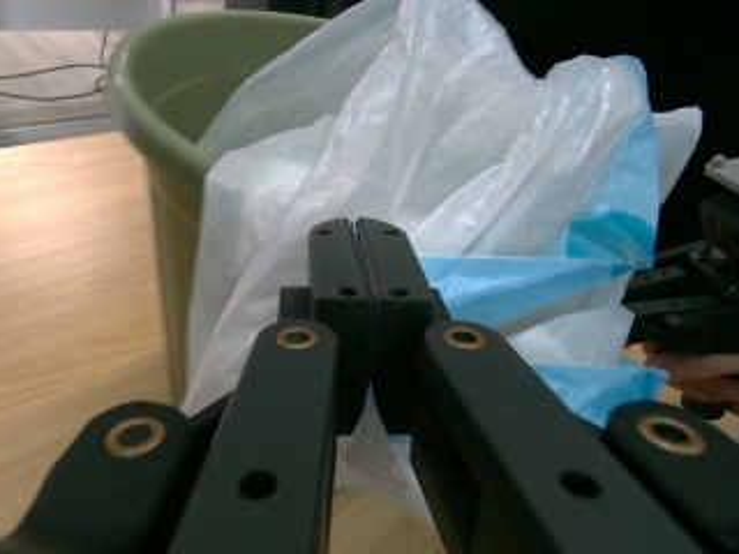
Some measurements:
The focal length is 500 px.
Which lies at the greater depth: the green waste bin at [167, 81] or the point at [155, 280]?
The point at [155, 280]
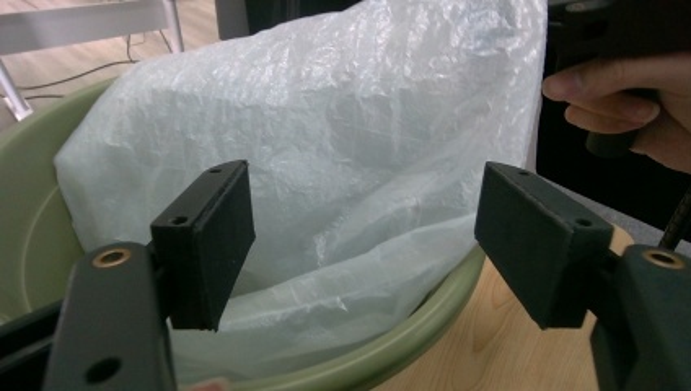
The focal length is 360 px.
Which lies at the greater depth: the point at [686, 105] or the point at [105, 35]?
The point at [105, 35]
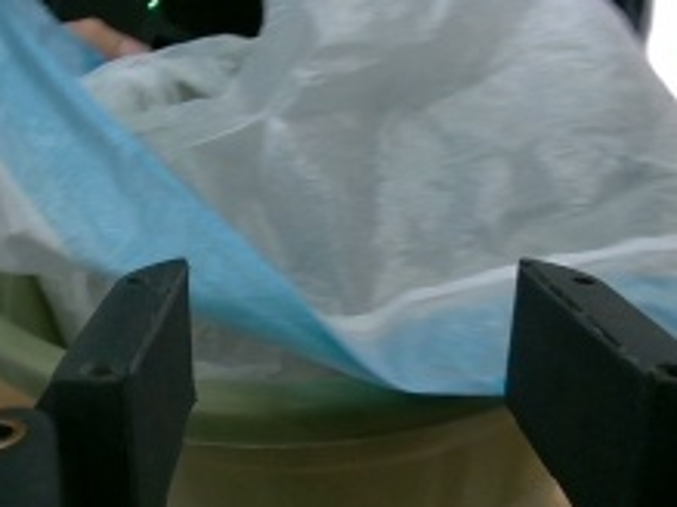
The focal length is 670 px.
Which lies at the greater depth: the point at [122, 455] or the point at [644, 7]?
The point at [644, 7]
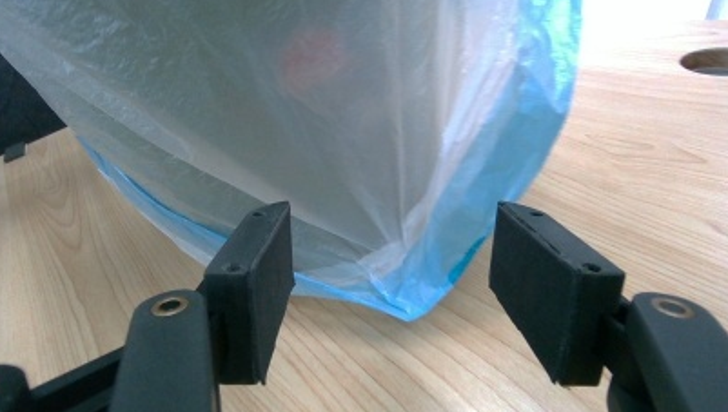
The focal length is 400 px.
Which lies at the greater depth: the point at [663, 51] or the point at [383, 403]?
The point at [663, 51]
